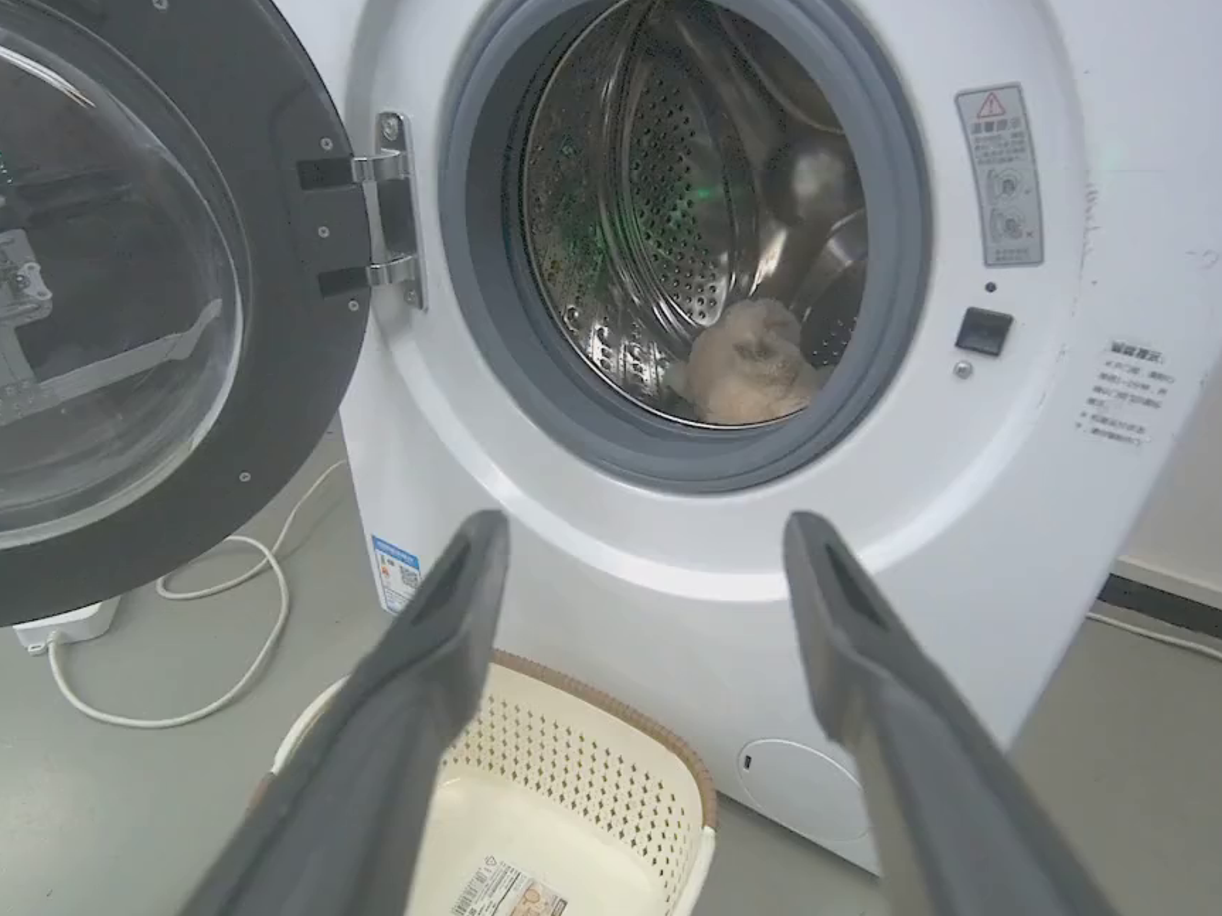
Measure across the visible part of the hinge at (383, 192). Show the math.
Actual size ≈ 11.6 cm
Opposite edges: (377, 120), (392, 286)
Size in pixels = √((392 − 377)² + (286 − 120)²) = 167 px
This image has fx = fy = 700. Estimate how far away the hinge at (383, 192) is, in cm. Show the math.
Distance = focal length × actual size / size in pixels = 700 × 11.6 / 167 = 48.6 cm
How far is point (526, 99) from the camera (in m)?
0.46
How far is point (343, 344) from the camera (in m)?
0.52
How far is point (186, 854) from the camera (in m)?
0.58
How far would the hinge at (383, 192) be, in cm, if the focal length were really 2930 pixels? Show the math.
Distance = focal length × actual size / size in pixels = 2930 × 11.6 / 167 = 203.5 cm
